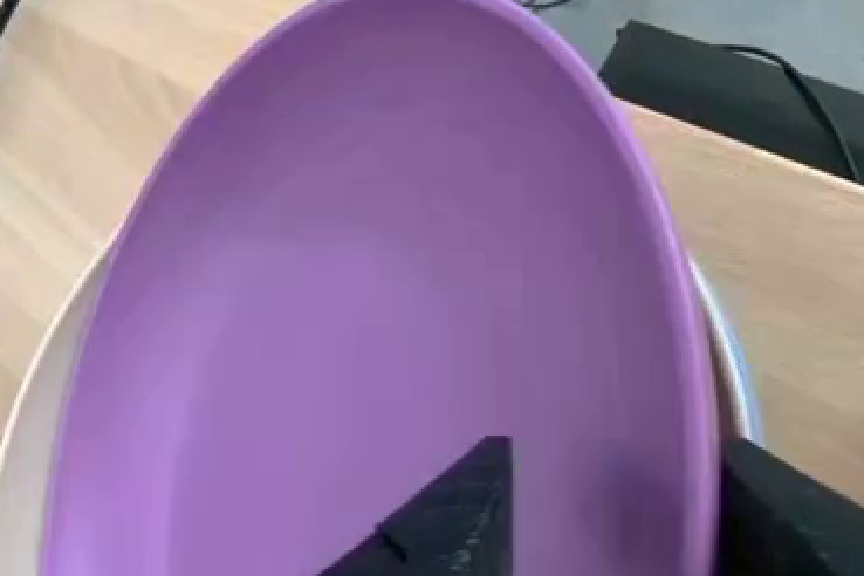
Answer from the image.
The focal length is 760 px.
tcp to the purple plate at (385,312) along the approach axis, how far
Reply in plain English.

Counting only the direction the gripper points, the purple plate at (385,312) is ahead of the jaw tips by 7.2 cm.

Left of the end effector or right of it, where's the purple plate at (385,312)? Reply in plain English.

In this image, the purple plate at (385,312) sits on the gripper's left.

